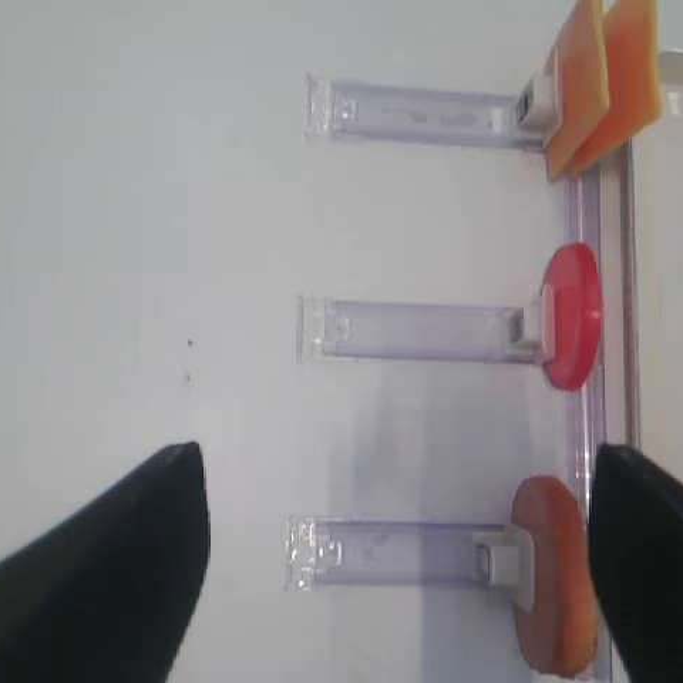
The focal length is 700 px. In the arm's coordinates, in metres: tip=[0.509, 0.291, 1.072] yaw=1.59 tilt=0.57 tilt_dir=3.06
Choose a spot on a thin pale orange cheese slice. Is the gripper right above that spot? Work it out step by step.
Thin pale orange cheese slice: pixel (631, 22)
Going straight down, the gripper lands at: (359, 455)
Offset right in the picture ≈ 0.146 m
Offset up in the picture ≈ 0.230 m
Picture right, in the arm's axes = (cos(yaw), sin(yaw)) = (cos(1.59), sin(1.59)) = (-0.019, 1.000)
Picture up, in the arm's axes = (-sin(yaw), cos(yaw)) = (-1.000, -0.019)
Move = offset right × picture right + offset up × picture up = 0.146 × (-0.019, 1.000) + 0.230 × (-1.000, -0.019) = (-0.233, 0.142) m
Target = tip + move = (0.509, 0.291) + (-0.233, 0.142) = (0.276, 0.433) m
Length of the move = √((-0.233)² + 0.142²) = 0.273 m
Lined up (within 0.02 m)? 0.273 ≥ 0.02, so no
